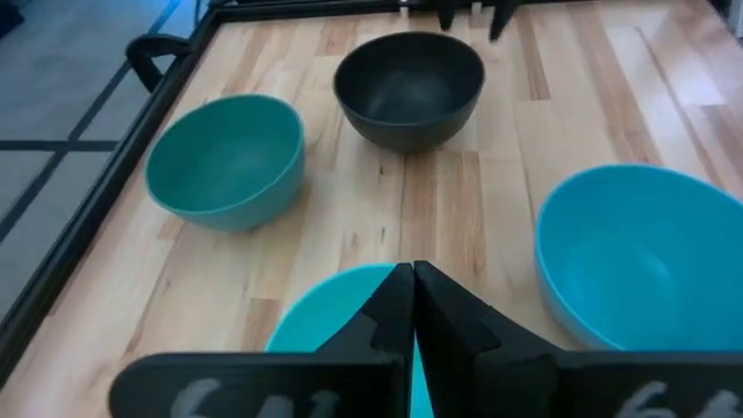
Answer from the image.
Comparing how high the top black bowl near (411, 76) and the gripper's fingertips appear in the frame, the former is higher.
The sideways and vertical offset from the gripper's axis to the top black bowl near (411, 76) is 3.1 cm right and 5.7 cm up.
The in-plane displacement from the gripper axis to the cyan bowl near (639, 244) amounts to 20.3 cm right and 7.1 cm down.
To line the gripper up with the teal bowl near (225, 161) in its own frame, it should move 17.3 cm left and 3.1 cm down.
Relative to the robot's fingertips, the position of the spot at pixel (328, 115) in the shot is higher.
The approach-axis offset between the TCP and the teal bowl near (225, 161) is 30.4 cm.
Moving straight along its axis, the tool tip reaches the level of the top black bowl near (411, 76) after 36.2 cm.
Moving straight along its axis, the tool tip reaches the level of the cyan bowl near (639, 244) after 17.9 cm.
